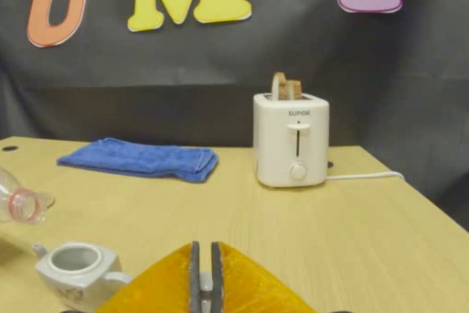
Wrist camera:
Input: which one is more distant the table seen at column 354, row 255 or the white toaster
Output: white toaster
Input: I need the width of the white toaster. Give it in centimeters. Just the number.
Output: 12.8
Input: Range to the folded blue cloth? Give it in centimeters. Just the number.
Output: 66.4
